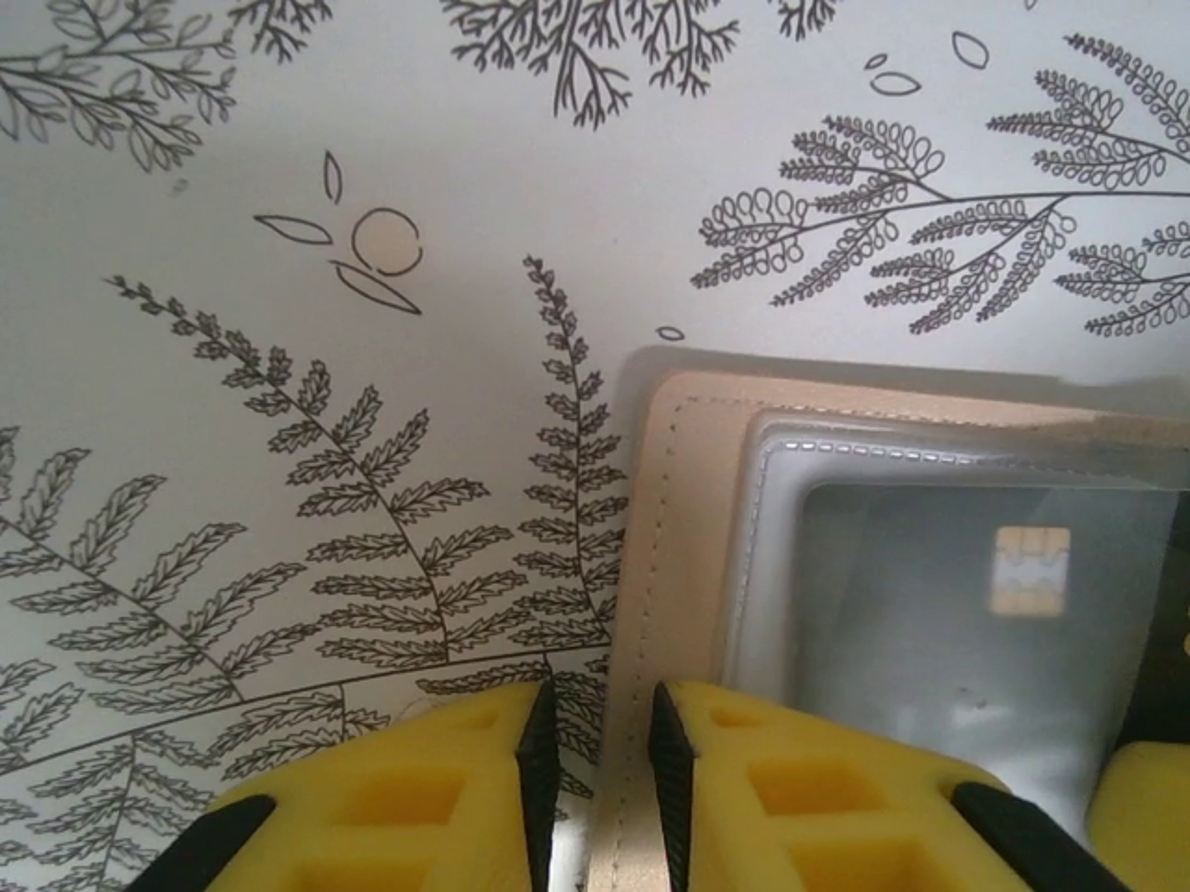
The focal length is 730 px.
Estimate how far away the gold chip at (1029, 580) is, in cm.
10.4
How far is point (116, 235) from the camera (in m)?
0.074
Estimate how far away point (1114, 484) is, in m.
0.098
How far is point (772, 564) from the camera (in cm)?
9.4
